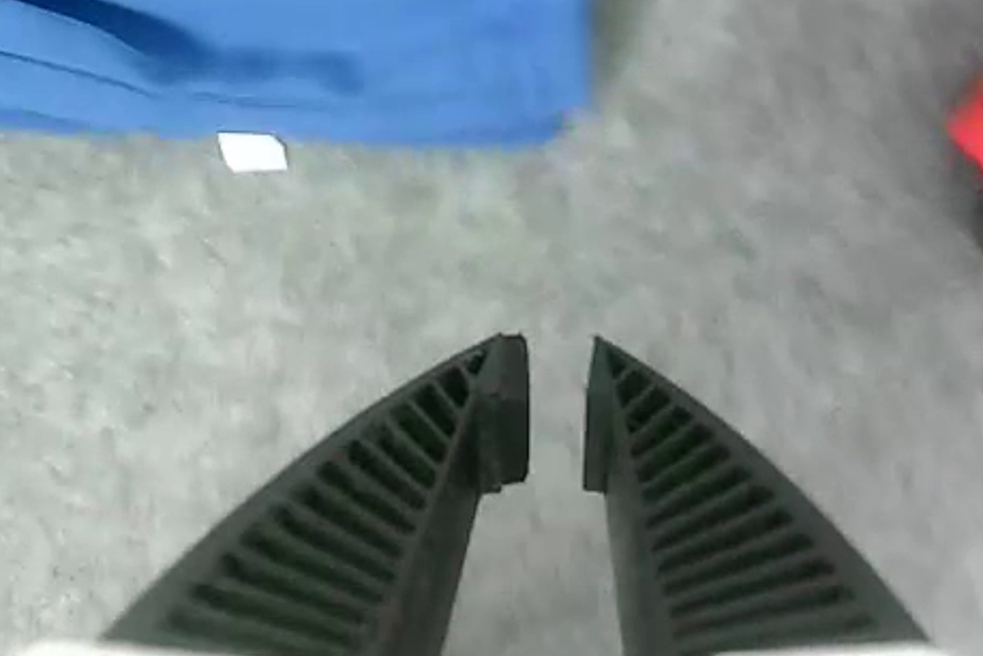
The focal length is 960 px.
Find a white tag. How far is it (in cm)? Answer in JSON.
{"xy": [255, 151], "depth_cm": 24.4}
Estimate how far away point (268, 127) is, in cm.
22.5
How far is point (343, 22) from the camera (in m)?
0.233
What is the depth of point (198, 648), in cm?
7.5
